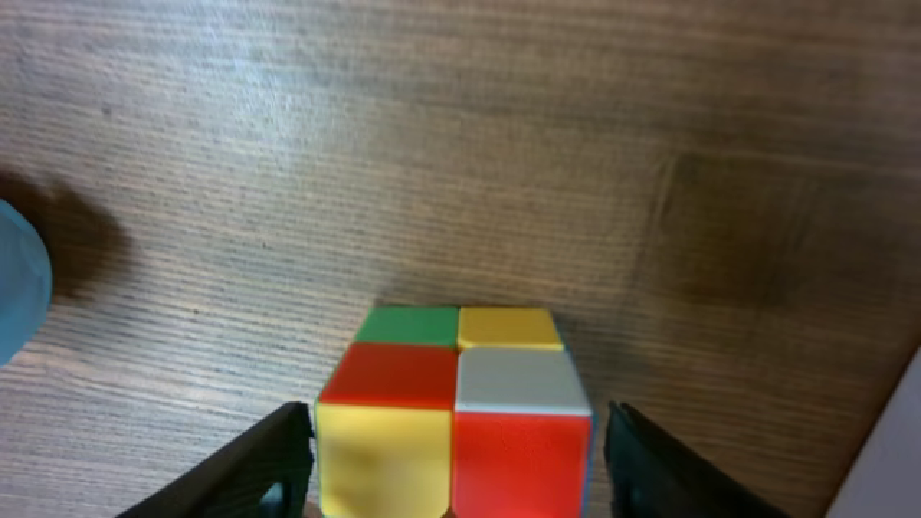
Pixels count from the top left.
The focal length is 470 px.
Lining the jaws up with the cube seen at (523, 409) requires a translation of 0.5 inches to the right and 0.5 inches up.
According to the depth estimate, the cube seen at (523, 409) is 3.2 inches from the camera.
